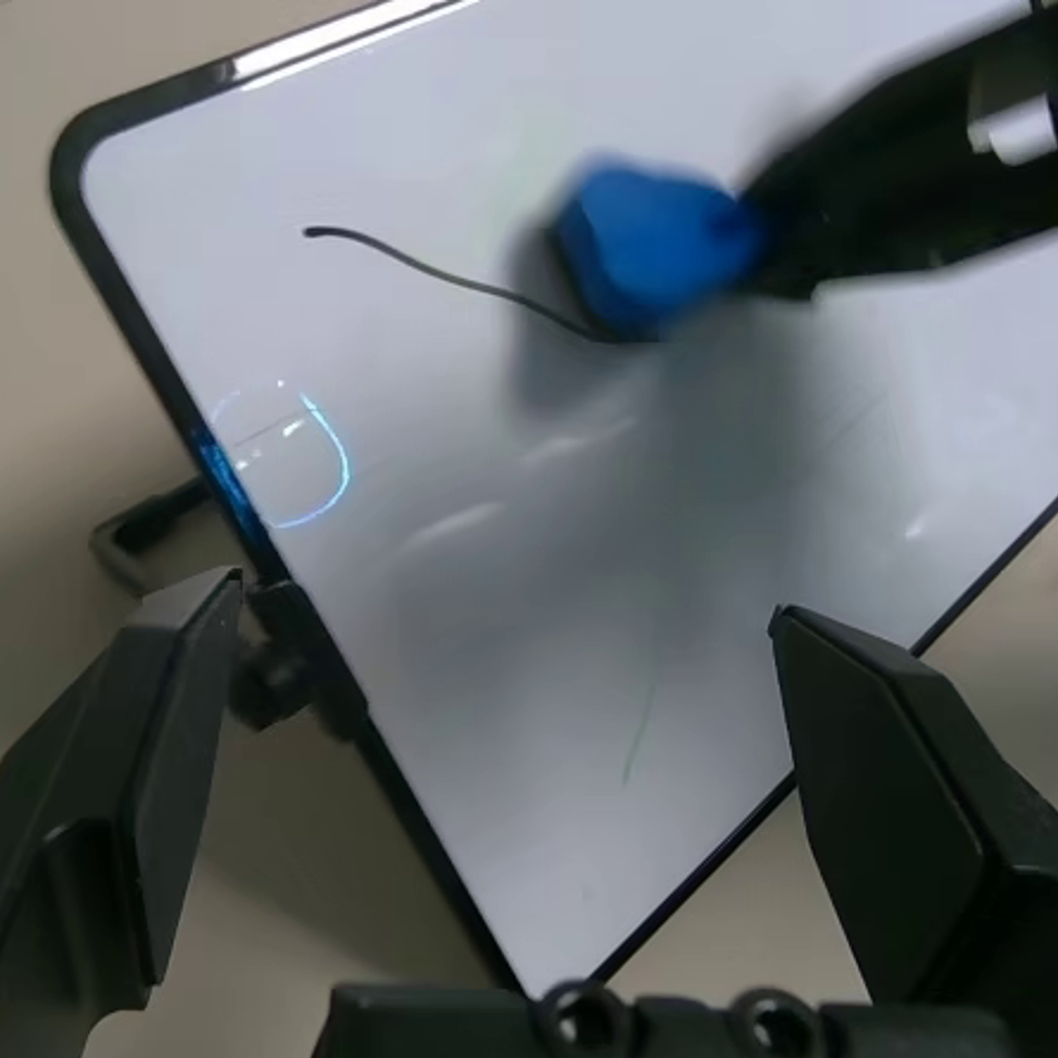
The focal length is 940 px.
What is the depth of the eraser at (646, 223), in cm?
19.5
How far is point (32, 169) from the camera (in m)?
0.330
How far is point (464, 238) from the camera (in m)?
0.184
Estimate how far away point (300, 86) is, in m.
0.163
